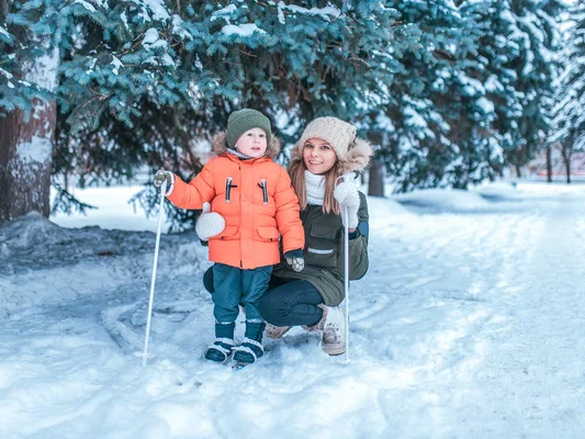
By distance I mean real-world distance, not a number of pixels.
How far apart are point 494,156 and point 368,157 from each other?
1059cm

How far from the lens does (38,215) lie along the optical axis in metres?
6.42

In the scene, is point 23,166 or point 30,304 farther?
point 23,166

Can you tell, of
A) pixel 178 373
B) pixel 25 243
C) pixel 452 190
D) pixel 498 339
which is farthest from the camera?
pixel 452 190

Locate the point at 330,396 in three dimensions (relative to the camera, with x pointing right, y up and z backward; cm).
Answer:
(19, -88, -285)

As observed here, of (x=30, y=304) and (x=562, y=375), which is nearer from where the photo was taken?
(x=562, y=375)

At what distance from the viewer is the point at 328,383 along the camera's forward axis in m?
3.00

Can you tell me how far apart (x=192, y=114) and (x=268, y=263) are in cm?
535

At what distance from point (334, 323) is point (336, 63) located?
126 inches

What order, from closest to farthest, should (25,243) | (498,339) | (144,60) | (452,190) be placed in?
(498,339) → (144,60) → (25,243) → (452,190)

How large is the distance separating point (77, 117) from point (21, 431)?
302 cm

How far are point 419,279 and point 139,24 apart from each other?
146 inches

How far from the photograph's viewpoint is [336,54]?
579 cm

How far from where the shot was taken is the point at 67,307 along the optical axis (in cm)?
484

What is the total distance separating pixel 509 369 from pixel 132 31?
381 cm

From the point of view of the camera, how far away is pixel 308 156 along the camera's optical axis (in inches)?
143

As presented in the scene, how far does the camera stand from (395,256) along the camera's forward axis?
7.81m

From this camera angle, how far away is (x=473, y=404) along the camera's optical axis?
283 centimetres

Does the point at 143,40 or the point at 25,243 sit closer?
the point at 143,40

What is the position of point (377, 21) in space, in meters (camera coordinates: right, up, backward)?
(0.76, 1.79, -5.20)

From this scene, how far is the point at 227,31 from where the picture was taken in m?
4.59

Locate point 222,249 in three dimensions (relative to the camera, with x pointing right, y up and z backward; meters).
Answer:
(-0.42, -0.18, -3.41)

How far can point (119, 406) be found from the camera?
2.72 m
